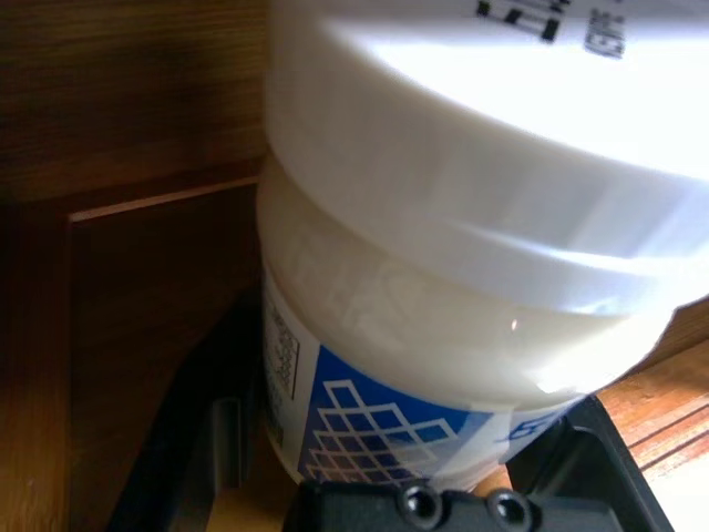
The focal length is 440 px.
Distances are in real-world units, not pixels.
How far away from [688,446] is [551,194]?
120 mm

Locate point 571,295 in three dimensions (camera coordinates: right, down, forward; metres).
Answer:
(0.025, 0.003, 0.050)

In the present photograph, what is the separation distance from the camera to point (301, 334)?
0.196ft

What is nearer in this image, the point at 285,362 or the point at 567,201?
the point at 567,201

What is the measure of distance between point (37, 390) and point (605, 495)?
13.4cm

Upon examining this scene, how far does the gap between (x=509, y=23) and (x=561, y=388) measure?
0.147 ft

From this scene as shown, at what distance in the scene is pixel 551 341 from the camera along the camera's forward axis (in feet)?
0.18

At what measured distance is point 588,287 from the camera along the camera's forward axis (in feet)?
0.16

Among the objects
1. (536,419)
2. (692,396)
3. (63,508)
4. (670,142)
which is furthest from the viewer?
(692,396)

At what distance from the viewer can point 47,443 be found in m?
0.11

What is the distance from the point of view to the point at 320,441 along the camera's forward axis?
2.80 inches

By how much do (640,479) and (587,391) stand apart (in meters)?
0.02

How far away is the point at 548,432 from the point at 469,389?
0.097 ft

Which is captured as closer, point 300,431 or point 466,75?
point 466,75

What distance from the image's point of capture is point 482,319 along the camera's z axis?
54mm

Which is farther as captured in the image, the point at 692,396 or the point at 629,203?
the point at 692,396

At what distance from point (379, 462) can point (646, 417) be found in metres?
0.10

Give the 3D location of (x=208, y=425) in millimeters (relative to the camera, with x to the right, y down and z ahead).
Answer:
(-23, 25, 68)

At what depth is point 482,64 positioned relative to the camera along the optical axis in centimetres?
4.3

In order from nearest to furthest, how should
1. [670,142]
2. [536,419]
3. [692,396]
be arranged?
[670,142] < [536,419] < [692,396]

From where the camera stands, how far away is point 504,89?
42 millimetres

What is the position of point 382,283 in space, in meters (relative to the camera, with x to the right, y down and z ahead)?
(0.004, 0.002, 0.055)

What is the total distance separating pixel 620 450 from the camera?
0.07 meters
